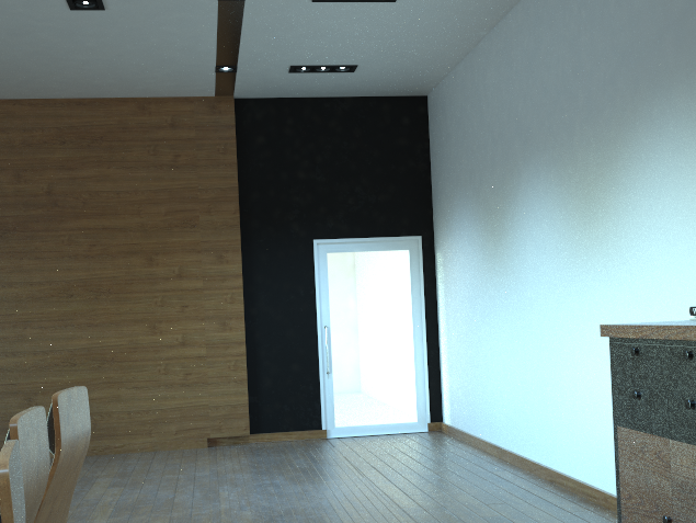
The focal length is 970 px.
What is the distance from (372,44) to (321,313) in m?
3.11

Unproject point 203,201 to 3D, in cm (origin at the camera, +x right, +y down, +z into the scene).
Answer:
(-153, -63, 1033)

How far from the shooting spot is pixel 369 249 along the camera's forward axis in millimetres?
10661

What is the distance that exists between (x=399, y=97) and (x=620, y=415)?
704 cm

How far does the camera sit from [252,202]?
10501 mm

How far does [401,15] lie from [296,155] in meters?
2.97

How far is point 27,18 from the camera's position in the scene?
7.55 meters

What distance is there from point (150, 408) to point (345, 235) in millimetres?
2787

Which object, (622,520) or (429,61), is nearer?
(622,520)

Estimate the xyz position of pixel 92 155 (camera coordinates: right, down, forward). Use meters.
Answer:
(-2.66, -1.10, 10.20)

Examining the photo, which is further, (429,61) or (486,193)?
(429,61)

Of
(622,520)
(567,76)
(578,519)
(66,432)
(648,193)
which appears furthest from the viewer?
(567,76)

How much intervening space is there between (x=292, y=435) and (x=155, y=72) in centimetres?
400

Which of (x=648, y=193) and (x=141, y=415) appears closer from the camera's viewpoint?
(x=648, y=193)

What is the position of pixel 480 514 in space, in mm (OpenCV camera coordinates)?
(858, 1637, 6195)

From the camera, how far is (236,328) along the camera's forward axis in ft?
33.8

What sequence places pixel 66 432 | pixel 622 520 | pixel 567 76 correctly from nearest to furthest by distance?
pixel 66 432 < pixel 622 520 < pixel 567 76

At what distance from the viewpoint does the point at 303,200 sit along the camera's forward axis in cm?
1059

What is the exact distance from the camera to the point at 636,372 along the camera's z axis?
410cm

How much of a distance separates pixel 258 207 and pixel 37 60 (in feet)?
9.13

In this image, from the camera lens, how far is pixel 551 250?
7141mm

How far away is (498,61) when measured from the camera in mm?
8285

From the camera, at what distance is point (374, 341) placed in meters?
10.6
